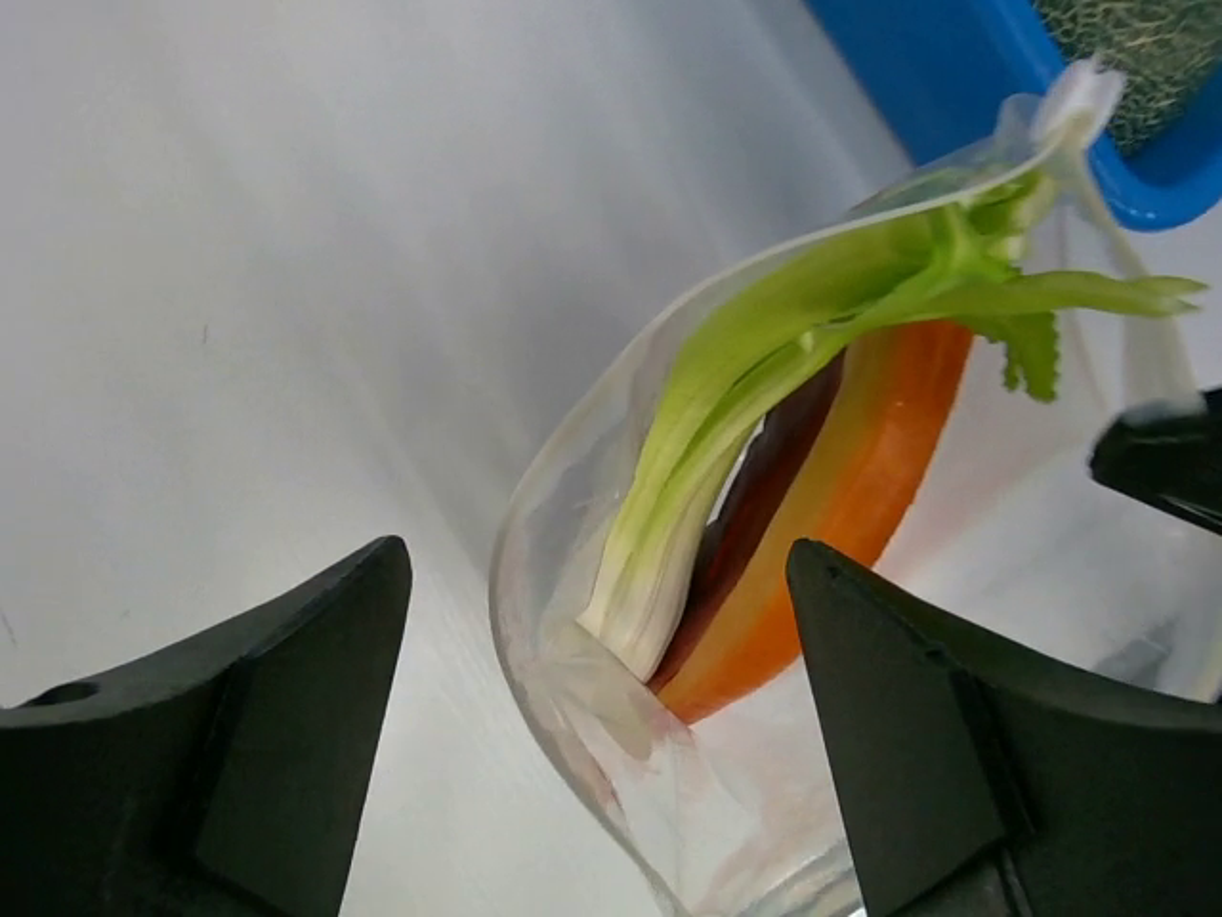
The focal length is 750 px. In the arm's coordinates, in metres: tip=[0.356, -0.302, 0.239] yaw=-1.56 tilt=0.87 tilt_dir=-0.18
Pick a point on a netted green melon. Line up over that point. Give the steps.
Netted green melon: pixel (1165, 42)
Going straight down, the gripper lands at: (505, 496)
Error right in the image ≈ 0.244 m
Error up in the image ≈ 0.187 m
Image right, in the arm's axes = (cos(yaw), sin(yaw)) = (cos(-1.56), sin(-1.56)) = (0.011, -1.000)
Image up, in the arm's axes = (-sin(yaw), cos(yaw)) = (1.000, 0.011)
Move = error right × image right + error up × image up = 0.244 × (0.011, -1.000) + 0.187 × (1.000, 0.011) = (0.190, -0.242) m
New position = tip + move = (0.356, -0.302) + (0.190, -0.242) = (0.546, -0.544) m
Length of the move = √(0.190² + (-0.242)²) = 0.308 m
Already lined up (within 0.02 m)? 0.308 ≥ 0.02, so no
